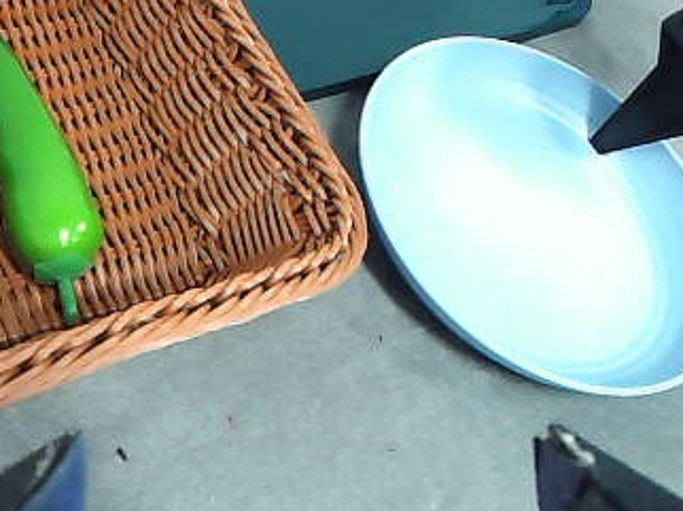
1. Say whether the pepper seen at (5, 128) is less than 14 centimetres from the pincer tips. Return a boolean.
False
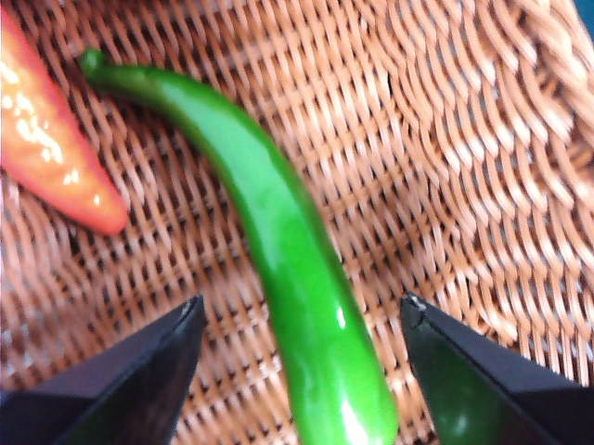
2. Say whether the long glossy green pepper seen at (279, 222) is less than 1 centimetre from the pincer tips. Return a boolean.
False
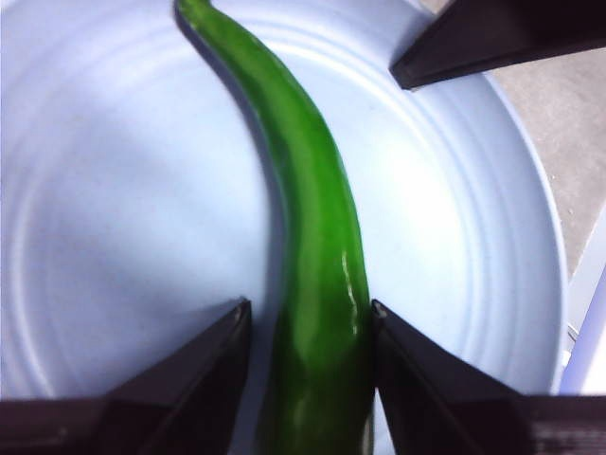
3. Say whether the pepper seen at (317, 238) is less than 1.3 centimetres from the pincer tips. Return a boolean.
False
